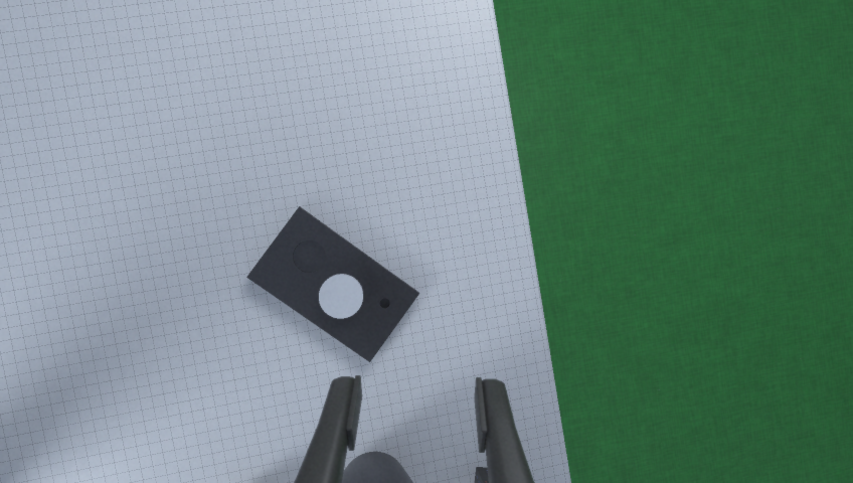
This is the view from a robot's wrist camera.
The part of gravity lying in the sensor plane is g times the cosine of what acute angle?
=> ~83°.
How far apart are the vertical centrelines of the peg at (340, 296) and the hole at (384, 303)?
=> ~0.033 meters.
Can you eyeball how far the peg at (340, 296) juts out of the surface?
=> ~0.008 meters.
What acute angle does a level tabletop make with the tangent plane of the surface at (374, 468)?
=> ~81°.
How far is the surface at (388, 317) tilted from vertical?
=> ~90°.
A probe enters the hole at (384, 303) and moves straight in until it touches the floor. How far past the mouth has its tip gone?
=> ~0.007 meters.
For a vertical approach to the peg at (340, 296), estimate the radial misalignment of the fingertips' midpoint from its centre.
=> ~0.035 meters.
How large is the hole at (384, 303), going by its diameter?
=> ~0.008 meters.
